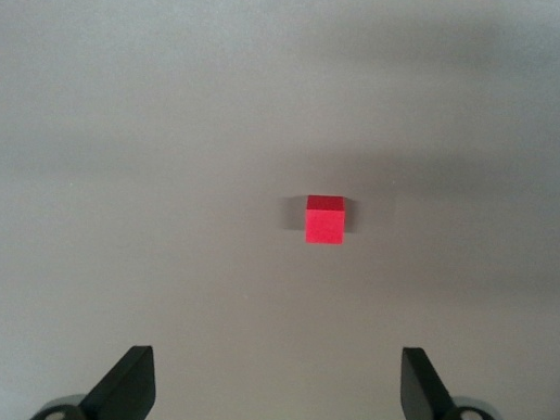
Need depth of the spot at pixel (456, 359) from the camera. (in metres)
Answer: Estimated at 0.465 metres.
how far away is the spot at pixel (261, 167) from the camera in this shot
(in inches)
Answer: Its depth is about 15.7 inches.
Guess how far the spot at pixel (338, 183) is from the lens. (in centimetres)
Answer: The depth is 39.7 centimetres.
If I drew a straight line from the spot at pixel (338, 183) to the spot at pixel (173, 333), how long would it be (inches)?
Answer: That's roughly 10.5 inches.
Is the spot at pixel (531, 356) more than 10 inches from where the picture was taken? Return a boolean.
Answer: true
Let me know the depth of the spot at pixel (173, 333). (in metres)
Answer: Roughly 0.498 metres.
